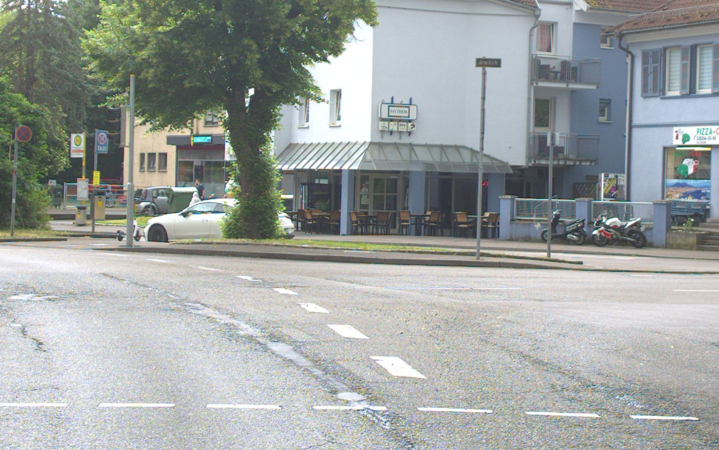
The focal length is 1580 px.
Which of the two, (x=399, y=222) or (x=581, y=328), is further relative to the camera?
(x=399, y=222)

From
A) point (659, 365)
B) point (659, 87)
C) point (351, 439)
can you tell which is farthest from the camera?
point (659, 87)

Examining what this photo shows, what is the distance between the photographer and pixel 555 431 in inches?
389

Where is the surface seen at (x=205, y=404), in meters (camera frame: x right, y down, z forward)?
(-1.03, 1.19, 10.60)

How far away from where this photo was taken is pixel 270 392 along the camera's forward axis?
445 inches

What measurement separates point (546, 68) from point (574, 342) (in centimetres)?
4315

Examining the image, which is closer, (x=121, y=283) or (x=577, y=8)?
(x=121, y=283)

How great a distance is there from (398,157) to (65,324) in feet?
133

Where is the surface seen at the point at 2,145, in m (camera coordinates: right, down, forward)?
(-9.73, -2.14, 42.81)

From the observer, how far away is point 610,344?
1612cm

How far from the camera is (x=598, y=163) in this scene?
5917 cm

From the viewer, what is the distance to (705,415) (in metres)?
11.0

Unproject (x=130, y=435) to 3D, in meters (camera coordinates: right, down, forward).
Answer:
(-1.35, 1.23, 9.29)

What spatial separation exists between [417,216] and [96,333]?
40123mm

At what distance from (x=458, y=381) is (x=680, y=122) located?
138 feet

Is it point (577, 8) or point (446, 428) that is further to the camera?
point (577, 8)

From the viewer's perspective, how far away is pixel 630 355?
1514 cm

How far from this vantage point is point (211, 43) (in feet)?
128

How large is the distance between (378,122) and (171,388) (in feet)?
150

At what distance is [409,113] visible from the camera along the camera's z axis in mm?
56611

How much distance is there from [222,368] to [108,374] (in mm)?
1011

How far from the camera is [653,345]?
1614 cm

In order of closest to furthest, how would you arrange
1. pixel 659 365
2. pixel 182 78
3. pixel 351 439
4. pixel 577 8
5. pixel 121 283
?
pixel 351 439, pixel 659 365, pixel 121 283, pixel 182 78, pixel 577 8
